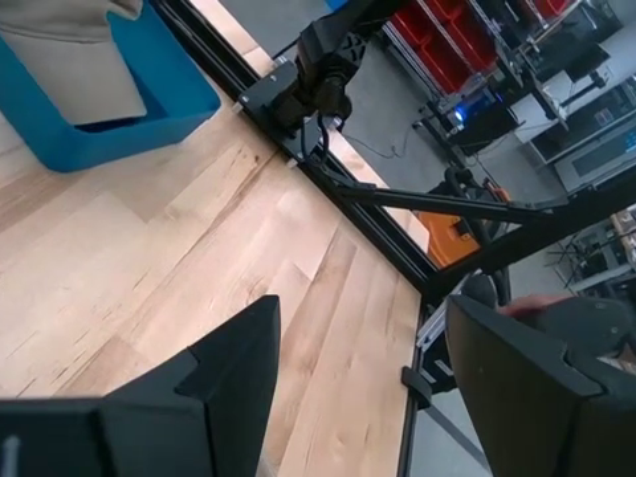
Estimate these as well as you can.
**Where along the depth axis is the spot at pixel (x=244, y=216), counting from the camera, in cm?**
51.4 cm.

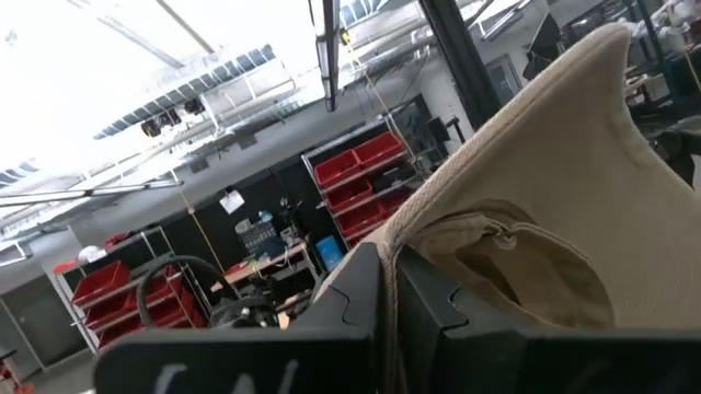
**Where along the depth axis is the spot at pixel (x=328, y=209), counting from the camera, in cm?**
476.4 cm.

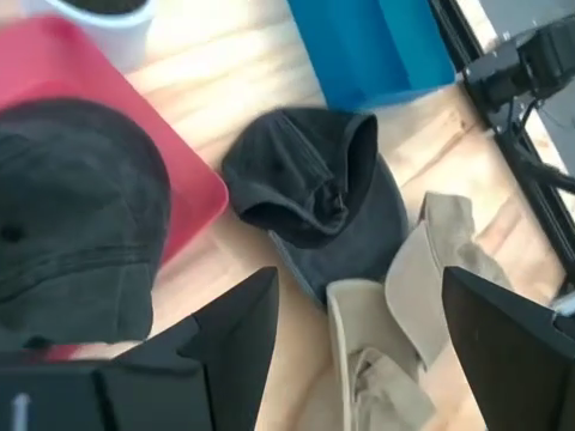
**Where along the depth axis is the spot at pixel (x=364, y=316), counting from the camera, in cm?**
41.9 cm.

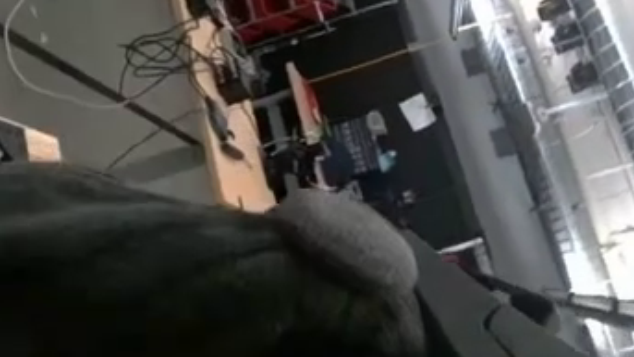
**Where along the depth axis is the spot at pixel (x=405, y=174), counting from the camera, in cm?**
501.6 cm.

